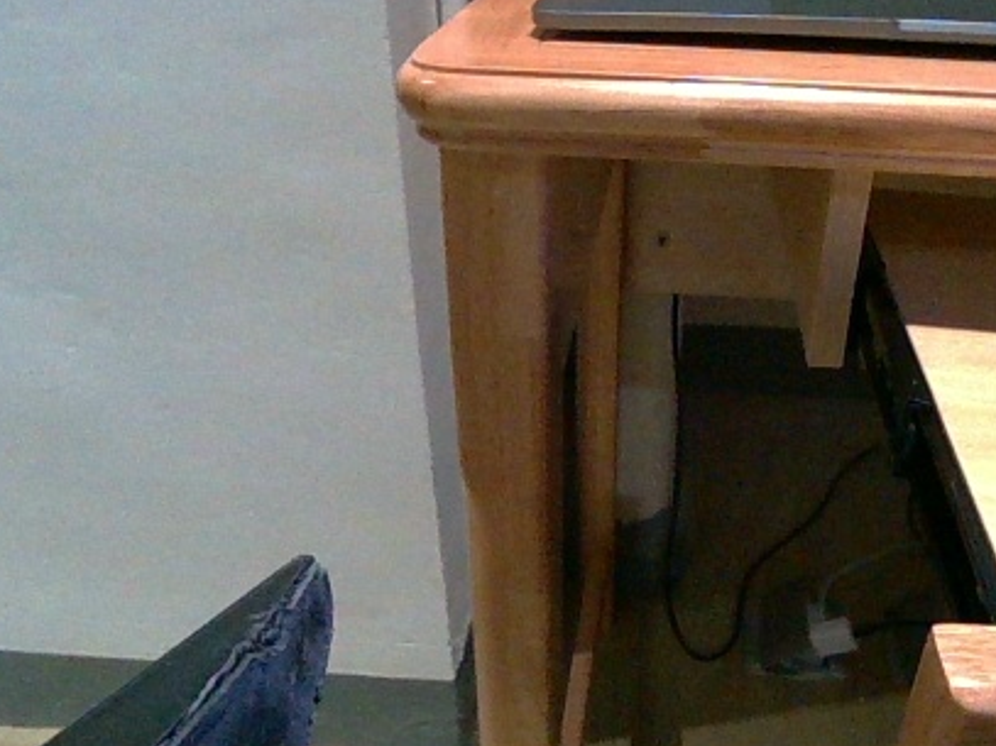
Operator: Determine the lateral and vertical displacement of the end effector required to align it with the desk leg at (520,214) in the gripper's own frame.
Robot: left 4.6 cm, down 4.3 cm
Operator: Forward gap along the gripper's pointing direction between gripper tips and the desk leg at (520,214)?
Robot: 24.3 cm
